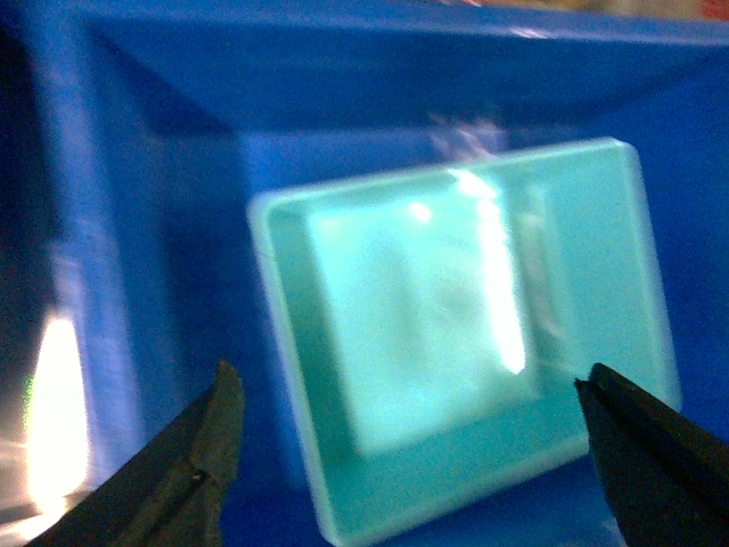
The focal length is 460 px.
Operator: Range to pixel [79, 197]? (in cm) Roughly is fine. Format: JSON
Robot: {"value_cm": 20}
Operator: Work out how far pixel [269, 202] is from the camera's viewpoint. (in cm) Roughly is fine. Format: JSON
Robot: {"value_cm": 33}
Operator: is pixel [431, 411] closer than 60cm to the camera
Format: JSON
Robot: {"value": true}
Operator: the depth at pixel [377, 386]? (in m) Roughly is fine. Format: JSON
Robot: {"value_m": 0.40}
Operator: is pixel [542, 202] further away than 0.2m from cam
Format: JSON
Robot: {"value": true}
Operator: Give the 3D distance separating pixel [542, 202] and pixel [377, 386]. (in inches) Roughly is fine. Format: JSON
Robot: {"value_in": 10}
